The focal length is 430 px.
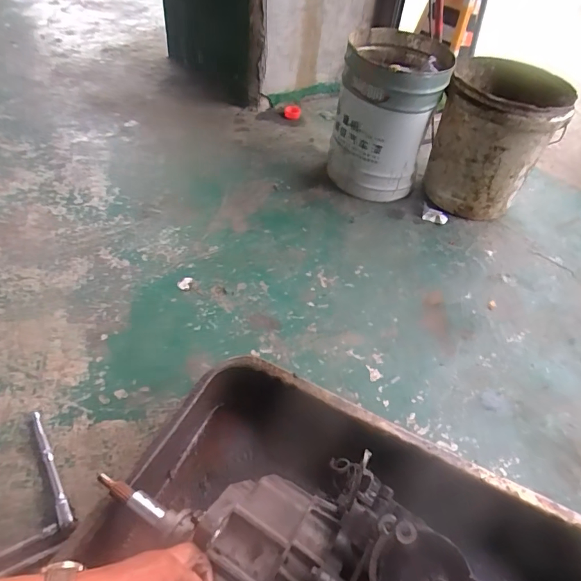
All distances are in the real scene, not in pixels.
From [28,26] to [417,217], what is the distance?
161.1cm

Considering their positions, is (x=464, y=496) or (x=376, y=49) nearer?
(x=464, y=496)

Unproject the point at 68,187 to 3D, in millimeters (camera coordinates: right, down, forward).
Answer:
(-519, -242, 1028)

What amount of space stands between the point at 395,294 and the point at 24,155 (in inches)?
39.20

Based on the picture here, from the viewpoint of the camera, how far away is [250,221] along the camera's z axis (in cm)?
101.5

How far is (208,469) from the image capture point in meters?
0.65

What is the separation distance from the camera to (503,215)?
3.617ft

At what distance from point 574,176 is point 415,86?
94.8 centimetres

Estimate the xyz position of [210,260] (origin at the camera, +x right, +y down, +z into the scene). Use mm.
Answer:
(-172, -66, 937)

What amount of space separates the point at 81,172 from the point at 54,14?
43.94 inches

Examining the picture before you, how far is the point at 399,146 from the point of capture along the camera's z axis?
987mm

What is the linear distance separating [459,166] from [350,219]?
28.6cm

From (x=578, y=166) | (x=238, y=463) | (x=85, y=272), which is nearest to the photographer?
(x=238, y=463)

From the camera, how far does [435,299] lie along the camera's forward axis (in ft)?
2.99

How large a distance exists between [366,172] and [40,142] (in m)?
0.87

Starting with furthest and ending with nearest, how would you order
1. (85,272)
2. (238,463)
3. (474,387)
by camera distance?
(85,272)
(474,387)
(238,463)

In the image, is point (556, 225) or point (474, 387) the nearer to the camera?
point (474, 387)

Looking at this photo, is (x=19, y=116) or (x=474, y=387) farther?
(x=19, y=116)

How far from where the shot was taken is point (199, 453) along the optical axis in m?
0.65

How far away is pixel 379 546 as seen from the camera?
0.39 metres

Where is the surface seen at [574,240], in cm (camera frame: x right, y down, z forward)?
(73.7, -12.9, 109.2)

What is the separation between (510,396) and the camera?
768 millimetres

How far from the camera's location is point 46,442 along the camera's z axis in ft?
2.16
